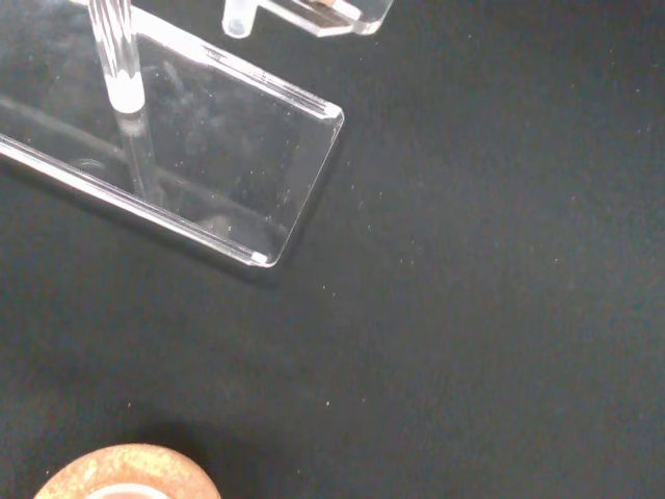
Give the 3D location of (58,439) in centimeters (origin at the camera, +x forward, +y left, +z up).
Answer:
(26.7, 11.5, -7.9)

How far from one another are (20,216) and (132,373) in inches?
3.47

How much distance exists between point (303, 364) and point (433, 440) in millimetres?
70

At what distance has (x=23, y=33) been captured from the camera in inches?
12.29

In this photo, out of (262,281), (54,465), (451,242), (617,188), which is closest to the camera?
(54,465)

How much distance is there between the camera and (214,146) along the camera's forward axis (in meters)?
0.316

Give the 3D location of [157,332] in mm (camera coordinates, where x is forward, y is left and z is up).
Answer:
(287, 80, -37)

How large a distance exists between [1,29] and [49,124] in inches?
2.20

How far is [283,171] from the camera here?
32.0 cm

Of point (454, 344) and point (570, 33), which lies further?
point (570, 33)

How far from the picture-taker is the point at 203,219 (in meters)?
0.304

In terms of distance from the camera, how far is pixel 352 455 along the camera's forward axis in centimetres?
28.9

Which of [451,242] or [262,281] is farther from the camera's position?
[451,242]

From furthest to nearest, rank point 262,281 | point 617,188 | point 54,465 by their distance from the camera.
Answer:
point 617,188 → point 262,281 → point 54,465

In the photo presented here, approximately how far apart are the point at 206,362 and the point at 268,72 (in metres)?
0.154

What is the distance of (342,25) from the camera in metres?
0.145

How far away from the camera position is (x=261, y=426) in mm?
284

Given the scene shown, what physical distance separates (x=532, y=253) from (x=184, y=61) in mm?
206

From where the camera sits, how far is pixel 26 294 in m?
0.280

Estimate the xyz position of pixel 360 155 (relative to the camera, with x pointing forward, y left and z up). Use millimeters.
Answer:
(333, -13, 50)

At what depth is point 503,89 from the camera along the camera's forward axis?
1.190ft

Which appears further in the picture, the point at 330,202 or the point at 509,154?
the point at 509,154

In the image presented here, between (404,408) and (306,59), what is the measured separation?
0.619 feet
